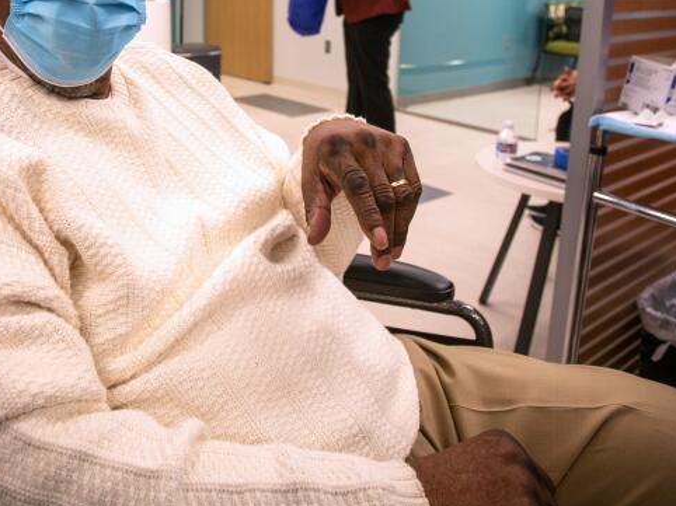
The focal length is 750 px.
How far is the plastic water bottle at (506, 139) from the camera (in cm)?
214.6
